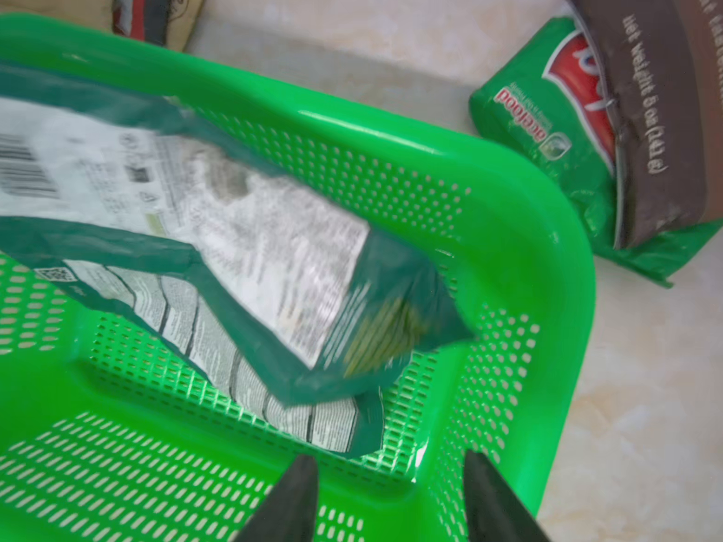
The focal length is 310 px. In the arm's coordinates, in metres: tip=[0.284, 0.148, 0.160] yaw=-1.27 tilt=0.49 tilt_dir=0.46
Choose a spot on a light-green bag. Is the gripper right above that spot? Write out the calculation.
Light-green bag: at (549, 143)
Where the gripper would land: (409, 357)
Gap right in the picture ≈ 0.094 m
Gap up in the picture ≈ 0.141 m
Picture right, in the arm's axes = (cos(yaw), sin(yaw)) = (cos(-1.27), sin(-1.27)) = (0.296, -0.955)
Picture up, in the arm's axes = (-sin(yaw), cos(yaw)) = (0.955, 0.296)
Move = gap right × picture right + gap up × picture up = 0.094 × (0.296, -0.955) + 0.141 × (0.955, 0.296) = (0.162, -0.048) m
New position = tip + move = (0.284, 0.148) + (0.162, -0.048) = (0.446, 0.100) m
Distance to move = √(0.162² + (-0.048)²) = 0.169 m
Lined up (within 0.02 m)? 0.169 ≥ 0.02, so no
